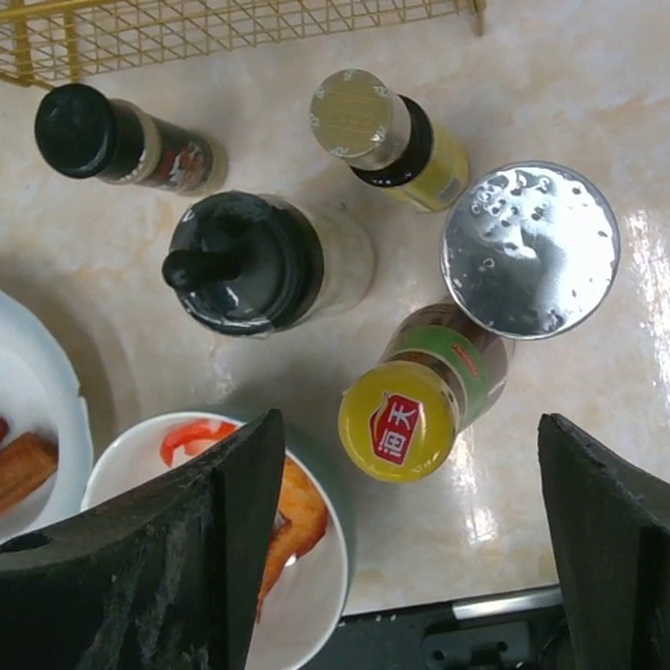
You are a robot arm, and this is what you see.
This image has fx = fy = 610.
The arm sets a ruler down so it separates the spice jar located at (x=106, y=137) from the black-lidded jar located at (x=244, y=260). Which side of the ruler is the black-lidded jar located at (x=244, y=260) on in the image, left or right?
Answer: Right.
After a vertical cut through the gripper's center, which piece, left or right, should I keep to get rid of the black-lidded jar located at (x=244, y=260)?
Answer: Right.
If the camera photo were rotated 360 degrees, which side of the spice jar located at (x=106, y=137) would the silver-lidded jar located at (x=529, y=250) appear on: right or left?
Answer: Right.
If rows were numbered upward starting from the bottom edge, which of the silver-lidded jar located at (x=529, y=250) or the small gold-capped bottle located at (x=387, y=137) would be in a higher-numbered row?
Answer: The small gold-capped bottle.
Which of the small gold-capped bottle located at (x=387, y=137) or the yellow-capped sauce bottle located at (x=399, y=416) survives longer if the picture is cropped upward from its bottom?
Answer: The small gold-capped bottle.
Counting pixel rows from the top of the image, which of the silver-lidded jar located at (x=529, y=250) or the yellow-capped sauce bottle located at (x=399, y=416) has the higher row index?
Answer: The yellow-capped sauce bottle.
